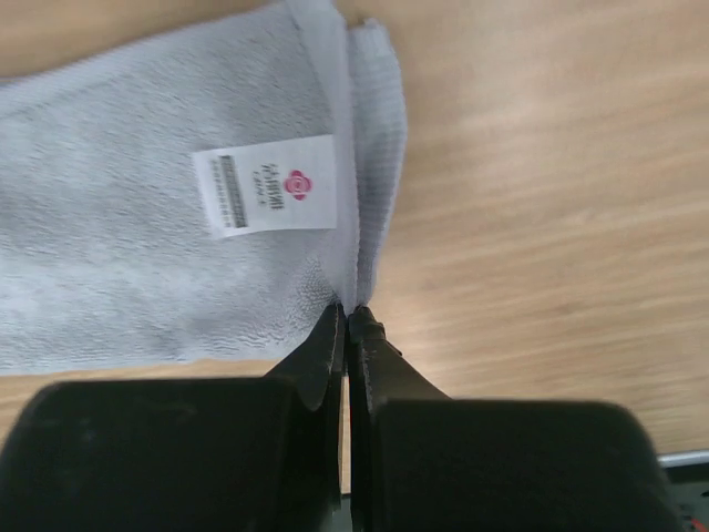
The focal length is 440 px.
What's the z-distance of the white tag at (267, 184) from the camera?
Around 159 millimetres.
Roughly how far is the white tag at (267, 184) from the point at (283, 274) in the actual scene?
About 37 millimetres.
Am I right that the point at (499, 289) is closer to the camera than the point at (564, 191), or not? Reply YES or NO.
NO
